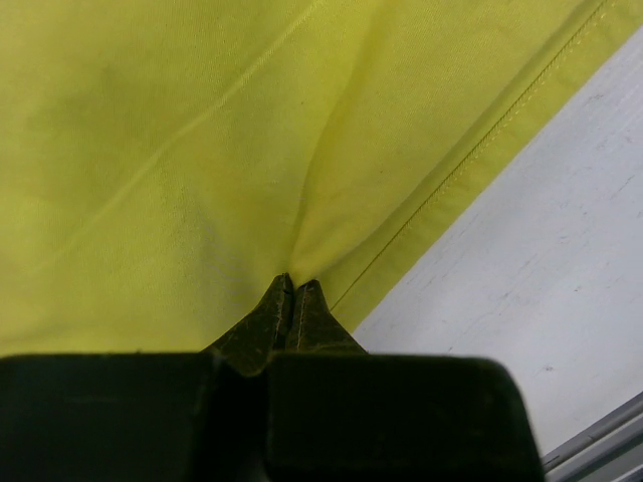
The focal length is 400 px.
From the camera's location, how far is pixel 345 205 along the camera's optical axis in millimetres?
140

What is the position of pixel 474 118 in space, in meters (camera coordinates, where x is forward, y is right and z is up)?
(0.124, 0.051, 0.040)

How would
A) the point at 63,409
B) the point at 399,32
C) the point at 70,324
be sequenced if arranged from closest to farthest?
the point at 63,409 < the point at 399,32 < the point at 70,324

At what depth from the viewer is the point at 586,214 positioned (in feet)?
0.447

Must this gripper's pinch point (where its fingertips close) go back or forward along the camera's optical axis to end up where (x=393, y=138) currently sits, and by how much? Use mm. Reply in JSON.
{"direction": "back", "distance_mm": 21}

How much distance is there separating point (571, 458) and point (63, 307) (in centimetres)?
27.0

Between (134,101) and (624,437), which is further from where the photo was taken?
(624,437)

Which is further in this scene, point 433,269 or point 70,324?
point 70,324

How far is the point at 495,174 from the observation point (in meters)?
0.132

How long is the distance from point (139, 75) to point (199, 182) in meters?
0.039

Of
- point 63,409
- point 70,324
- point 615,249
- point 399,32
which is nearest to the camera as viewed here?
point 63,409

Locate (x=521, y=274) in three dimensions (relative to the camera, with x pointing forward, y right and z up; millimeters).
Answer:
(151, 80, -11)

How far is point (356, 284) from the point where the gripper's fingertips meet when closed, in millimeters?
23

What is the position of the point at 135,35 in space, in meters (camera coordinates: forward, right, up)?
(0.122, -0.056, 0.065)

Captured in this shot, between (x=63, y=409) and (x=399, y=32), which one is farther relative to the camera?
(x=399, y=32)

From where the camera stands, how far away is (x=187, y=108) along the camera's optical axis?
13.2 cm

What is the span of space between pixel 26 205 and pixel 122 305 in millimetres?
54

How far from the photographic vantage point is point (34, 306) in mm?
173

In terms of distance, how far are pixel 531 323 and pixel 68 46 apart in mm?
199

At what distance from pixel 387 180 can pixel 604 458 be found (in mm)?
206

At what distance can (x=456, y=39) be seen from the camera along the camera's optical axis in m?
0.116

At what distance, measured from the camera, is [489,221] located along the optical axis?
140mm

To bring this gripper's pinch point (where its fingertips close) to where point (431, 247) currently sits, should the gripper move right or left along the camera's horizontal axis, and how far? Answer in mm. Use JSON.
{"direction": "right", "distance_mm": 49}

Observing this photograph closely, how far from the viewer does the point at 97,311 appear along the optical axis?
171 mm

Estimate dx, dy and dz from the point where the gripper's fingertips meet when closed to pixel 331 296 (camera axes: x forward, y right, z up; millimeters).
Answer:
(10, 12, -4)

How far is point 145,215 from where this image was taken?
15.0 centimetres
